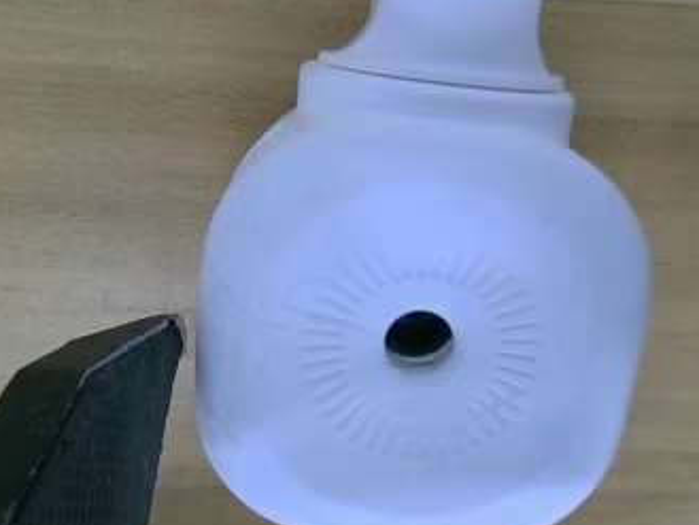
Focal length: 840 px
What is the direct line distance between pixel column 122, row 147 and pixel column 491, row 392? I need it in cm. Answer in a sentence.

Pixel column 122, row 147 and pixel column 491, row 392 are 7 cm apart.

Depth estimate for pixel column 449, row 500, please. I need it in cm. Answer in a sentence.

Pixel column 449, row 500 appears at a camera distance of 10 cm.

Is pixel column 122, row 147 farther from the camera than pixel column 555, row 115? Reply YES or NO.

YES.

